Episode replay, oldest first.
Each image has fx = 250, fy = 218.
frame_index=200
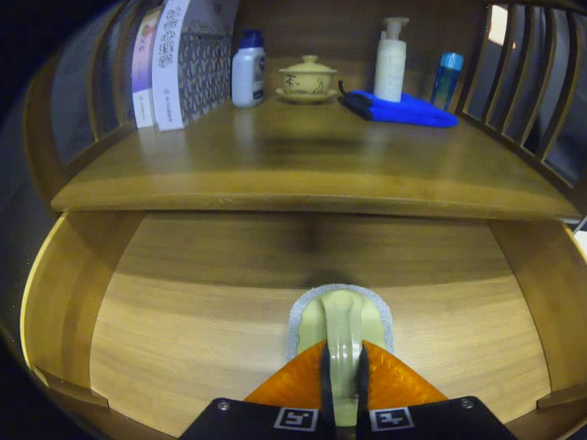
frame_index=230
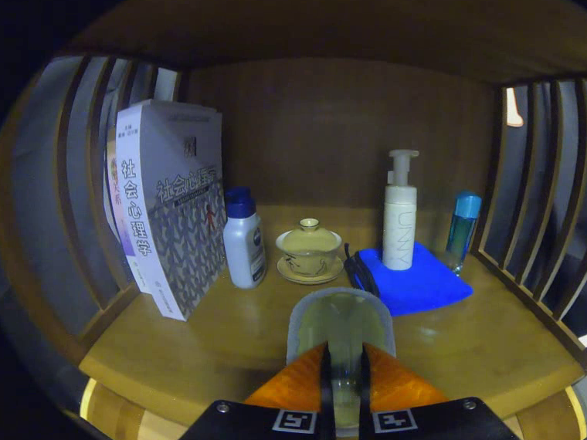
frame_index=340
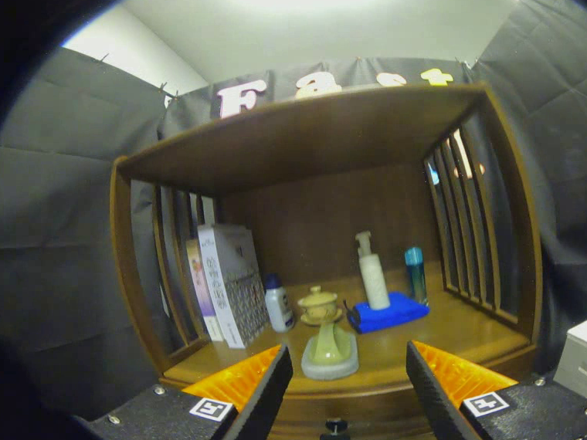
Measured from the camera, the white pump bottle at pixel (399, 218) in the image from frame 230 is 12 inches away.
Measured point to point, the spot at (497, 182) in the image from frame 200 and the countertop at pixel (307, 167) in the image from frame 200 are 7 inches apart.
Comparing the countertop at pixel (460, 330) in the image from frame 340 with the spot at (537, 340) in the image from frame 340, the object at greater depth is the countertop at pixel (460, 330) in the image from frame 340.
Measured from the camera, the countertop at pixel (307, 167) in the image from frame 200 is 7 inches away.
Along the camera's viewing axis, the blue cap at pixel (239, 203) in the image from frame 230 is 11 inches out.
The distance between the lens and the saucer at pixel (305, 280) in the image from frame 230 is 12 inches.
